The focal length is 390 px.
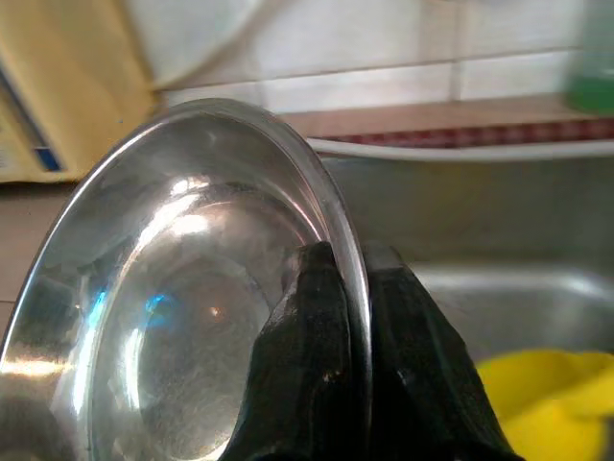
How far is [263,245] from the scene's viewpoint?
132 millimetres

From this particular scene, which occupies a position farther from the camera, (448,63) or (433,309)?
(448,63)

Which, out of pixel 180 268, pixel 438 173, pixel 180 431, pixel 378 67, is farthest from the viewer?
pixel 378 67

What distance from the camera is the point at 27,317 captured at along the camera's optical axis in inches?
6.51

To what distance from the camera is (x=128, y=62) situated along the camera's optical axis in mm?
347

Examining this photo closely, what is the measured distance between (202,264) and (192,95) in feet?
0.981

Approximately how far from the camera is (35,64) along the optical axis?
0.810 feet

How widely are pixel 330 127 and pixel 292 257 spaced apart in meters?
0.262

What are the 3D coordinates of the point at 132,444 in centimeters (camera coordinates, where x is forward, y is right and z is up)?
(13.7, -6.2, -7.9)

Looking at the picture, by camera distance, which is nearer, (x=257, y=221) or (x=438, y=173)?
(x=257, y=221)

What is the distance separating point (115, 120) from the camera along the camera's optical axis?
31.5 centimetres

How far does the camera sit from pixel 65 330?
172mm

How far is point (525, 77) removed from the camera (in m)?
0.338

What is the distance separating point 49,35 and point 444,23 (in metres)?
0.303

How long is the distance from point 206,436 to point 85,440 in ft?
0.210

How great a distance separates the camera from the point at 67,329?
0.564 feet

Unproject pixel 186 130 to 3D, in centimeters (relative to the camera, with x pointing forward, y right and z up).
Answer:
(14.1, -4.4, 3.5)

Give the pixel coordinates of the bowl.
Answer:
(172, 308)
